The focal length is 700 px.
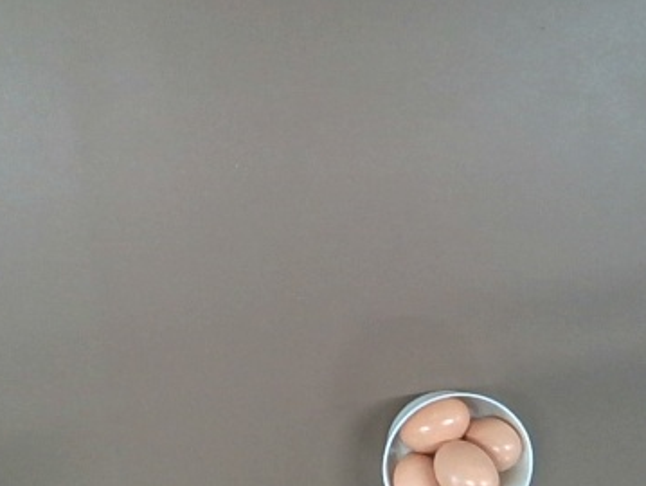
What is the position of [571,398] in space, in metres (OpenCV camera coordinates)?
(0.208, 0.131, 0.599)

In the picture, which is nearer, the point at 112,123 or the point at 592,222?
the point at 112,123

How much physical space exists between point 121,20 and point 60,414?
0.325m

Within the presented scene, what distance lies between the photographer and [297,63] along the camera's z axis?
555mm

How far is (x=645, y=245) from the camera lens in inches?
23.37

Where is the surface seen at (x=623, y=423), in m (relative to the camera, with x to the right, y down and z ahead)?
(0.253, 0.154, 0.605)

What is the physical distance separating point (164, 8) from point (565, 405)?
18.24 inches

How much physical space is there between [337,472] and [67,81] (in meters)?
0.389

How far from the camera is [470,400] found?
58.0 cm

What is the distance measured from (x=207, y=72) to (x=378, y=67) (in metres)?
0.136

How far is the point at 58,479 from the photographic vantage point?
56.5 cm

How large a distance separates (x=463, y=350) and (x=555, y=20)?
274 mm

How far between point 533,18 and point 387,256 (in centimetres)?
22.1

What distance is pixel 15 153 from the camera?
54.0cm

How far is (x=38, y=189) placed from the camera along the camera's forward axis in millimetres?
544

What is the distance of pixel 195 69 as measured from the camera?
54.8cm

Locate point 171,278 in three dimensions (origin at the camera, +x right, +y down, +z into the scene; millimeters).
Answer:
(-124, 29, 560)

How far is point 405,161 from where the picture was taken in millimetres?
570

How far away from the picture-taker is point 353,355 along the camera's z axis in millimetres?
579
